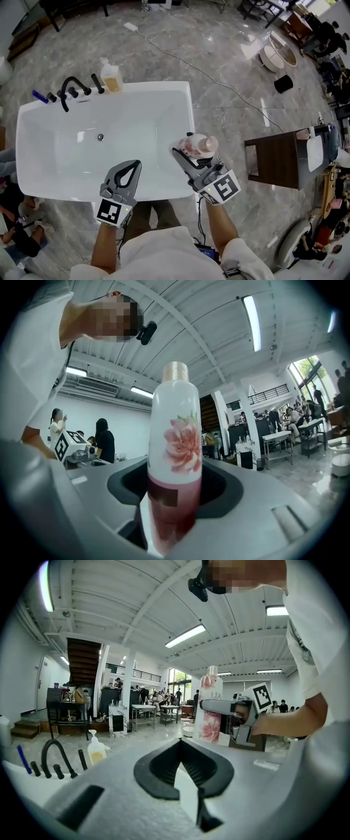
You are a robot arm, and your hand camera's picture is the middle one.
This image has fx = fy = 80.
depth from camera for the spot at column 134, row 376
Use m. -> The distance from the camera to the spot at column 134, row 376 comes out to 1.90 m.
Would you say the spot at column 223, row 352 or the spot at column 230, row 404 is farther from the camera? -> As for the spot at column 223, row 352 and the spot at column 230, row 404, the farther away is the spot at column 230, row 404.
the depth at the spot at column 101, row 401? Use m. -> The image puts the spot at column 101, row 401 at a depth of 2.32 m.
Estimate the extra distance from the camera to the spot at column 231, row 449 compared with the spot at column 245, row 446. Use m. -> Measured from the camera, the spot at column 231, row 449 sits behind the spot at column 245, row 446 by 0.74 m.
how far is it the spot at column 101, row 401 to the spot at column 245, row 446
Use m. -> A string stretched from the spot at column 101, row 401 to the spot at column 245, row 446 would measure 4.47 m.
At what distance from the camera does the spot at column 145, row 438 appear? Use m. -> The distance between the lens and the spot at column 145, row 438 is 3.40 m.
